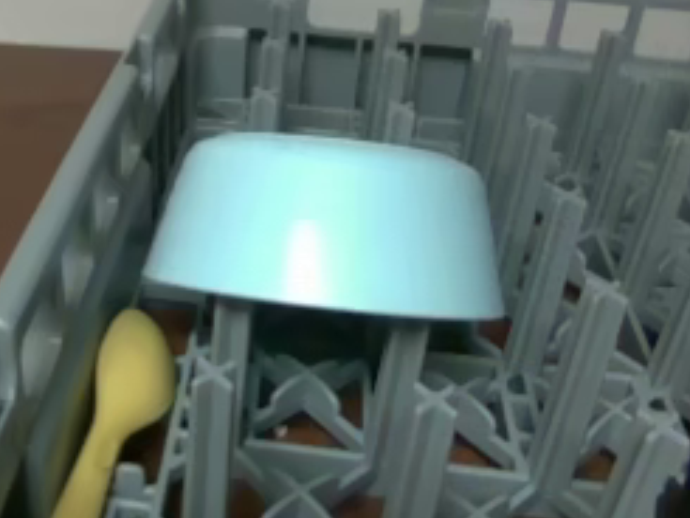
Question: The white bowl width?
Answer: ~5.0 centimeters

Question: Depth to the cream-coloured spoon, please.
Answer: ~30.2 centimeters

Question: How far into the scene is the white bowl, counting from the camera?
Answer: ~25.4 centimeters

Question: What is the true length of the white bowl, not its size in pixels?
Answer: ~9.9 centimeters

